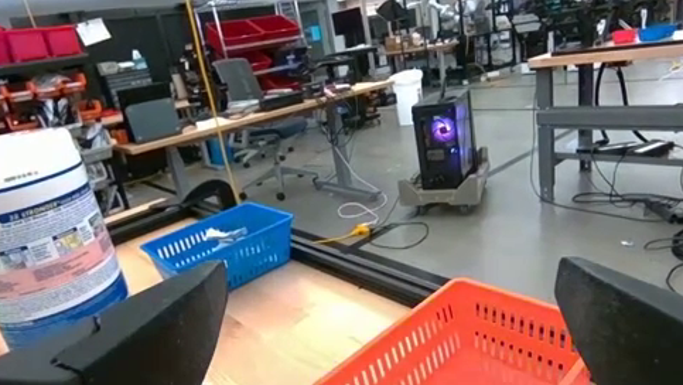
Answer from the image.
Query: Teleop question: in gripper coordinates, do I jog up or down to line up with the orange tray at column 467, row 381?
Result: down
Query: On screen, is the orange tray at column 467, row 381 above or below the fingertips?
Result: below
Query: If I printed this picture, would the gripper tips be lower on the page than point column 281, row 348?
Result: no
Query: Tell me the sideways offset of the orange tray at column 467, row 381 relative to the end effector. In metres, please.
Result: right 0.076 m
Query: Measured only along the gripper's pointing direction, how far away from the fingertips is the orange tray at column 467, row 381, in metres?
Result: 0.166 m
